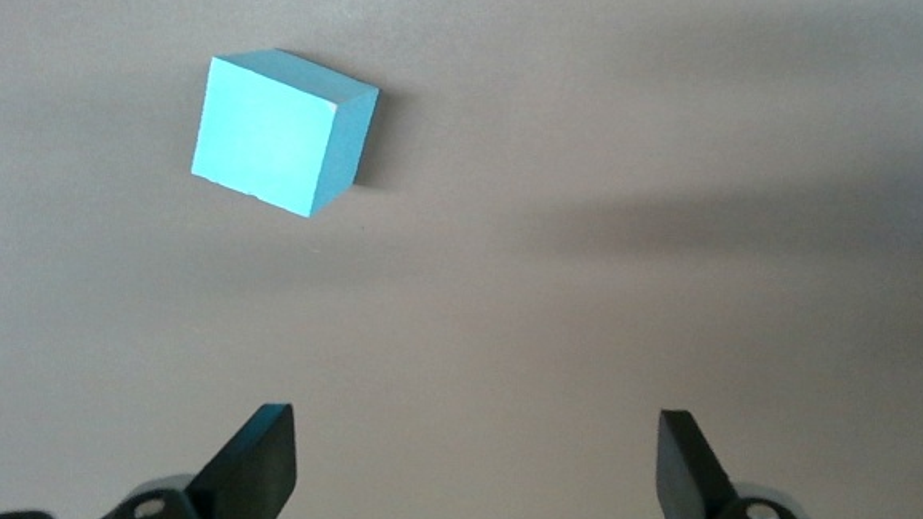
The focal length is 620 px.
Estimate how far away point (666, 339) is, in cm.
36.3
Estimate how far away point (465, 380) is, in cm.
38.8
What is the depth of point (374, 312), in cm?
37.9
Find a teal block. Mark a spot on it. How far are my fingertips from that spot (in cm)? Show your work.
Where the fingertips would meet: pixel (477, 441), depth ≈ 16.4 cm
Teal block: pixel (285, 120), depth ≈ 28.6 cm
Ahead = object depth - fingertip depth = 28.6 - 16.4 = 12.2 cm
Right of the fingertips ≈ -9.7 cm
Down from the fingertips ≈ -10.3 cm
Straight-line distance = √(ahead² + right² + down²) = √(12.2² + (-9.7)² + (-10.3)²) = 18.7 cm
